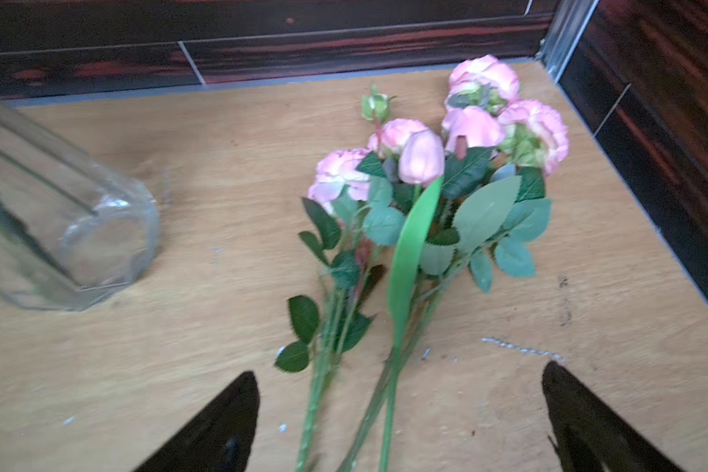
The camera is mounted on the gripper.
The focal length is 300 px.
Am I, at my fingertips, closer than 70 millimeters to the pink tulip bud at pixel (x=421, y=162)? no
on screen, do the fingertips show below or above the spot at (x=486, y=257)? The fingertips appear below the spot at (x=486, y=257) in the picture.
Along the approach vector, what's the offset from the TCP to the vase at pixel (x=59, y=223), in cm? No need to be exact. Something like 12 centimeters.
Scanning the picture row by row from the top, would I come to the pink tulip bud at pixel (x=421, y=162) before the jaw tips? Yes.
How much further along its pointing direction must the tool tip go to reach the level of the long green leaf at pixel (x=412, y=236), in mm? 111 millimeters.
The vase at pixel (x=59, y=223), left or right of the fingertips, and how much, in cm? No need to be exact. From here, 23 centimeters left.
